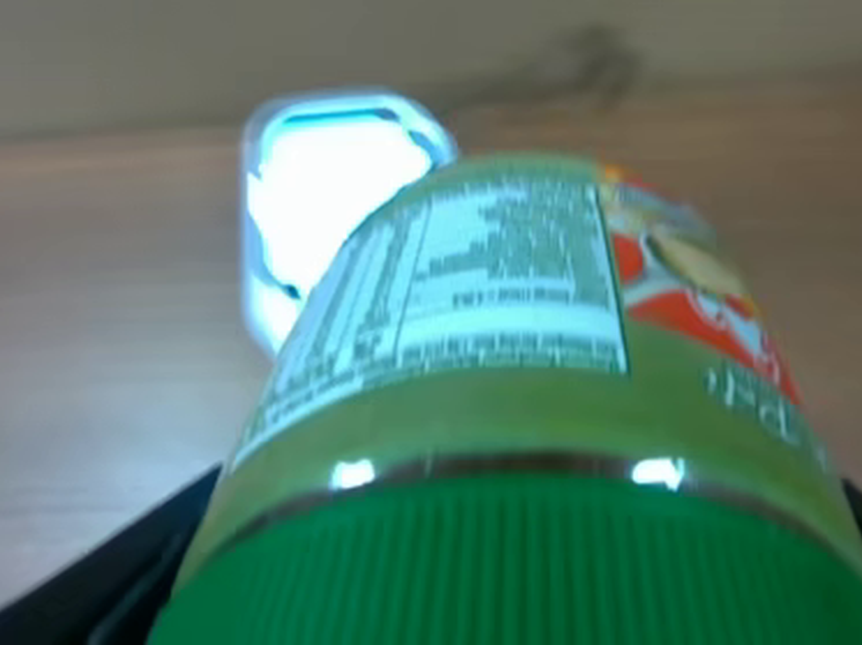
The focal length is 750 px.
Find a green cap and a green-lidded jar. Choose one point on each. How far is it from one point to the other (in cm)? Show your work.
Green cap: pixel (493, 555), depth ≈ 5.3 cm
Green-lidded jar: pixel (528, 472), depth ≈ 5.8 cm
Offset across the image ≈ 0.5 cm
Depth offset = 5.8 − 5.3 = 0.5 cm
Total distance = √(offset across the image² + depth offset²) = √(0.5² + 0.5²) = 0.7 cm
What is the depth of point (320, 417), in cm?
6.7
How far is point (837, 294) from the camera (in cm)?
36.3
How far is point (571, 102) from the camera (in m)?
0.435
